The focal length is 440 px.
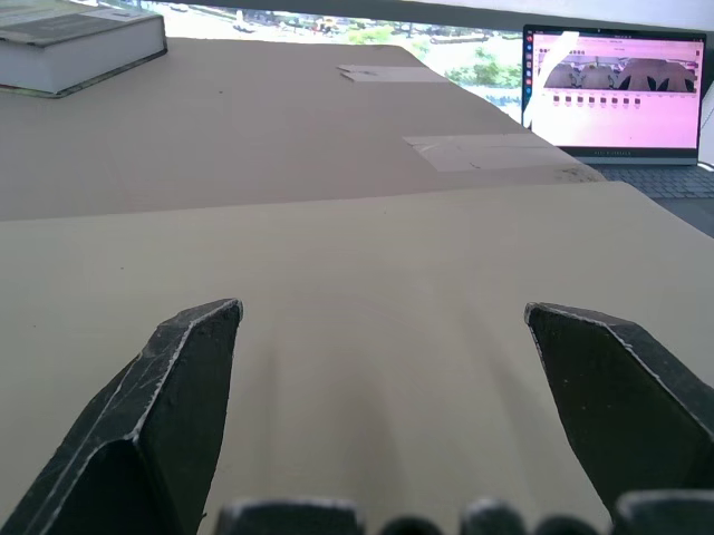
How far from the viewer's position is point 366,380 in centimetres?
13.6

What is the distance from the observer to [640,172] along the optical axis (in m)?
0.735

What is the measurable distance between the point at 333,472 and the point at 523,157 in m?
0.272

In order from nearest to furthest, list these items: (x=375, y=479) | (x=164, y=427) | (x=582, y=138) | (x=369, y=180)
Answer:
(x=164, y=427), (x=375, y=479), (x=369, y=180), (x=582, y=138)

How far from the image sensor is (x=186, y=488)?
0.068 m

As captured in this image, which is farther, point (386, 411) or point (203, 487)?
point (386, 411)

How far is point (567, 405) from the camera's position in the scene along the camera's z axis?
0.291 feet

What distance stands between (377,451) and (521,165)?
24.4 cm

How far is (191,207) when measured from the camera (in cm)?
21.4

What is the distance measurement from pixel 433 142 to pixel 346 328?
0.220 meters

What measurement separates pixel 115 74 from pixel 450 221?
0.371 metres

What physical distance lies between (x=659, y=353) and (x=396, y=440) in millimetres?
72

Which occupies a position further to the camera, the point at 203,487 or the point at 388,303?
the point at 388,303

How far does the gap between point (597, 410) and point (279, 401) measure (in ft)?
0.272

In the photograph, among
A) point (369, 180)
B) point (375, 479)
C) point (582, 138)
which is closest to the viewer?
point (375, 479)

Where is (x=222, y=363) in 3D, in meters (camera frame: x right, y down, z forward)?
(-0.029, 0.019, 0.090)

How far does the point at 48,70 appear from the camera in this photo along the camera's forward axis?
32.1cm

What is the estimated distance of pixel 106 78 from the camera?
1.286ft

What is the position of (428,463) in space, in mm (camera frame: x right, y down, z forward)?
(17, 51, 115)

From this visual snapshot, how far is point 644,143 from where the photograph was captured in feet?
2.449

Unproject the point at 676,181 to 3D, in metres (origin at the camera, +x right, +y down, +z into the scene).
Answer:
(0.516, -0.146, 0.713)

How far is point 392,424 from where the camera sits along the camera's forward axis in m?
0.124

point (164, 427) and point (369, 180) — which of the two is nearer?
point (164, 427)
